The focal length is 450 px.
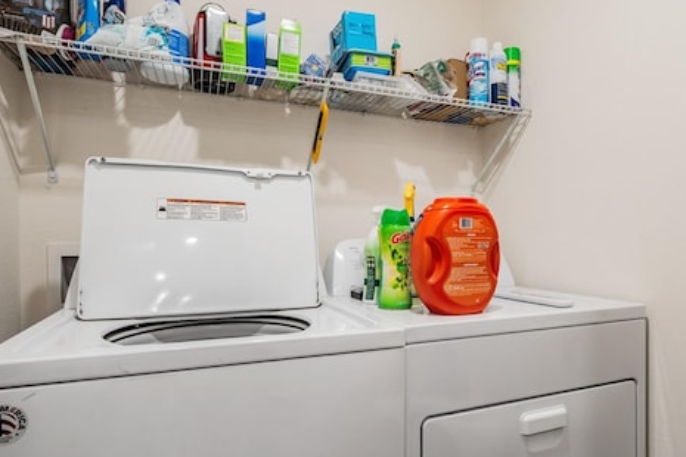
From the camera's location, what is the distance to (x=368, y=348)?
1.01 m

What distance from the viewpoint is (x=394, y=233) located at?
136cm

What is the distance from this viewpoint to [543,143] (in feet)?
5.93

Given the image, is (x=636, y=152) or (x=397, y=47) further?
(x=397, y=47)

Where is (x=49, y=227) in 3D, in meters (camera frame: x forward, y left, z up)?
(1.62, 0.97, 0.00)

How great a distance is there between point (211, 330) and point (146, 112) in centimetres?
87

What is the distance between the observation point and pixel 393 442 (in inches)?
40.0

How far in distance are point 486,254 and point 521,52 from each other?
45.0 inches

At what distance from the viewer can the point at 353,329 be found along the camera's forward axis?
105cm

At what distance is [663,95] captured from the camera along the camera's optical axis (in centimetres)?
134

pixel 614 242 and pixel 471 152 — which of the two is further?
pixel 471 152

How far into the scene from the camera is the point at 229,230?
4.85ft

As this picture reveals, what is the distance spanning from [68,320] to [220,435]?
24.1 inches

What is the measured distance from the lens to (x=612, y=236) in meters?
1.49

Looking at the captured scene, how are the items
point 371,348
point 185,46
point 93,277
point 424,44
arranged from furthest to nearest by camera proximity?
1. point 424,44
2. point 185,46
3. point 93,277
4. point 371,348

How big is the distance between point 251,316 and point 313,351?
0.49m

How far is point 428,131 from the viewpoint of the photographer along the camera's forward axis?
2.11 meters

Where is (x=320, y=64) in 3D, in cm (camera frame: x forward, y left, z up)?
(168, 7, 60)

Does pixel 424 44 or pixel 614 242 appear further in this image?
pixel 424 44

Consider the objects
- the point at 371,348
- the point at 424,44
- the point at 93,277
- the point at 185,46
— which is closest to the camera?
the point at 371,348

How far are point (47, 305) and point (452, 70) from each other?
172 centimetres

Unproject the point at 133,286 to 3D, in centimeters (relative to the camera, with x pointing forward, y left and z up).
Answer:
(132, 58, -16)

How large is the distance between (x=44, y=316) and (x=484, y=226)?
1.48m
